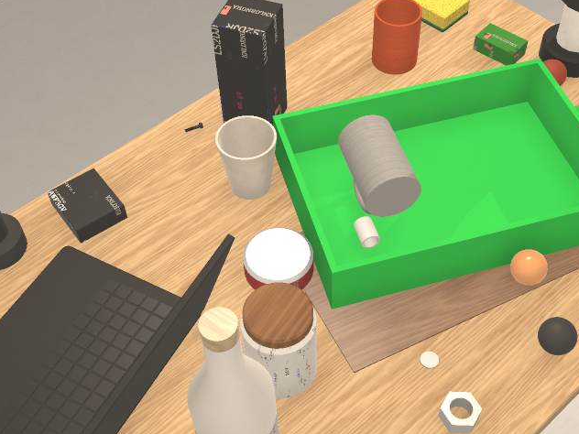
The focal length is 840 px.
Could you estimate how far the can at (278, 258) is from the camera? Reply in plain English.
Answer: About 99.9 cm from the camera.
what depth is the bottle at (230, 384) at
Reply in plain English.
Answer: The camera is 67.9 cm from the bottle at (230, 384).
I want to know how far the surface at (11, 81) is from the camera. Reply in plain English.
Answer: 217.2 cm, roughly.
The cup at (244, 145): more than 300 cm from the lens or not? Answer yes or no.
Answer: No.
